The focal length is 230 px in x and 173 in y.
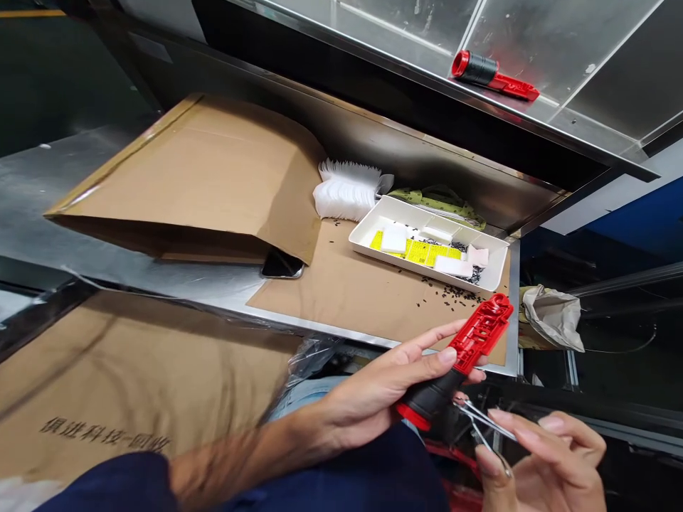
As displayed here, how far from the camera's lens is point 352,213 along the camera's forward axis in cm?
59.7

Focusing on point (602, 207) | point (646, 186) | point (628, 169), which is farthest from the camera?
point (602, 207)

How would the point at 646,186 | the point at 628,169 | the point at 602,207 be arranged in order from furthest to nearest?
the point at 602,207 → the point at 646,186 → the point at 628,169

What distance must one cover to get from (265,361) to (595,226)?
3.375 feet

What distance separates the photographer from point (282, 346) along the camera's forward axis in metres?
0.63

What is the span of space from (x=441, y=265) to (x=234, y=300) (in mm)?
430

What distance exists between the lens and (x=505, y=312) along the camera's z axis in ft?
0.60

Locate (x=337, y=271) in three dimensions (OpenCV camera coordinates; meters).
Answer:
(-0.004, 0.046, 0.564)

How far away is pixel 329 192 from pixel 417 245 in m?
0.27

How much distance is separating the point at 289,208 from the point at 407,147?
0.37 m

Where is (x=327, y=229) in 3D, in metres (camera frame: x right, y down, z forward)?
(-0.029, -0.087, 0.629)

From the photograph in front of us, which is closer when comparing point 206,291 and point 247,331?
point 206,291

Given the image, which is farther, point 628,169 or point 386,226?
point 386,226

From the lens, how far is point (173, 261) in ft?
1.93

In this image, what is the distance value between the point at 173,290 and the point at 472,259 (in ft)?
2.04

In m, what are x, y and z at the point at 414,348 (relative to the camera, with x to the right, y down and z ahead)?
(0.063, 0.110, 0.200)

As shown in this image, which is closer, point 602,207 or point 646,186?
point 646,186

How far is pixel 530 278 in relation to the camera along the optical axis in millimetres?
1229

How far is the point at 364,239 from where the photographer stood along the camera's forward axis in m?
0.60

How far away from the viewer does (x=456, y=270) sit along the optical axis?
0.53m

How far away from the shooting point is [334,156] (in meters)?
0.70

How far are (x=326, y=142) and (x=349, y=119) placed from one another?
0.10 meters

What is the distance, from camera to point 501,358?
438 mm
